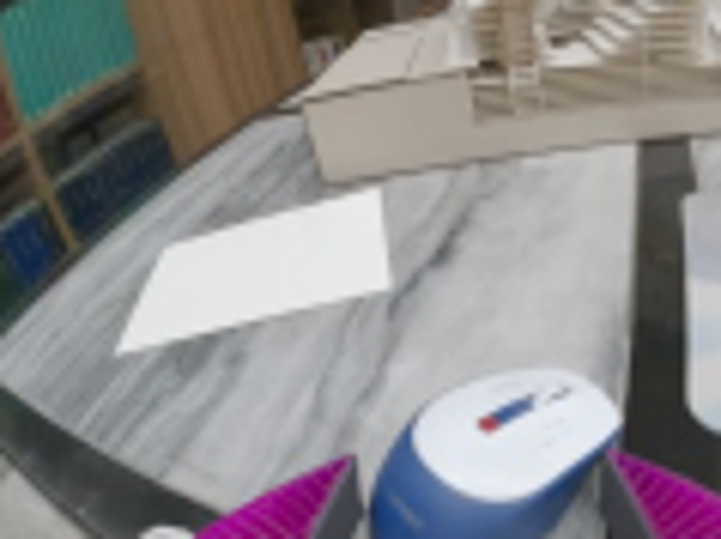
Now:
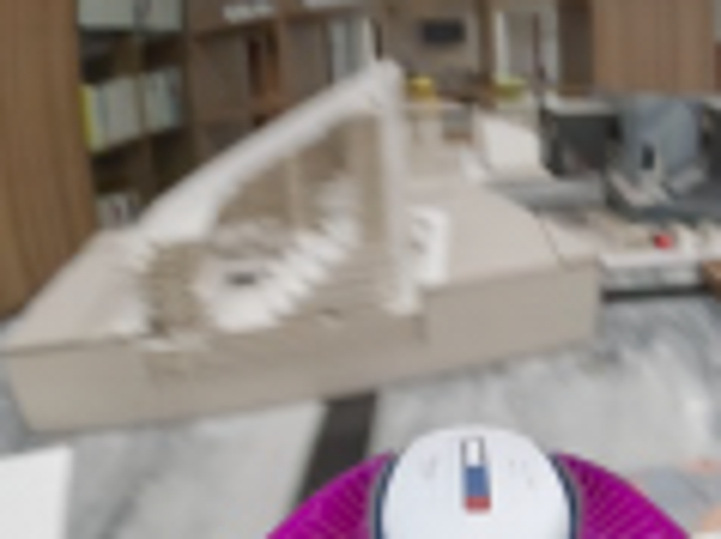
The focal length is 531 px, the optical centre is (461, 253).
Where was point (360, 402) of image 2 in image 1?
[674, 144]
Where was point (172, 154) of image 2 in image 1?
[372, 1]
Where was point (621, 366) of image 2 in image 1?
out of view
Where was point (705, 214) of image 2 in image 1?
out of view
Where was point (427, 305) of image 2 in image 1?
out of view
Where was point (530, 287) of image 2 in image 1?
out of view
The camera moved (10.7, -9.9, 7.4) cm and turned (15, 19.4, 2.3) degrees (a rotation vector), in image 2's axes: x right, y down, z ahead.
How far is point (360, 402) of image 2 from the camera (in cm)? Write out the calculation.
Match in image 1: (674, 144)
Lens distortion: too large to triangulate
Estimated depth ≈ 41.4 cm
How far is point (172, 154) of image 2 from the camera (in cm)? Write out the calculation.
Match in image 1: (372, 1)
Lens distortion: too large to triangulate
Estimated depth ≈ 254.4 cm
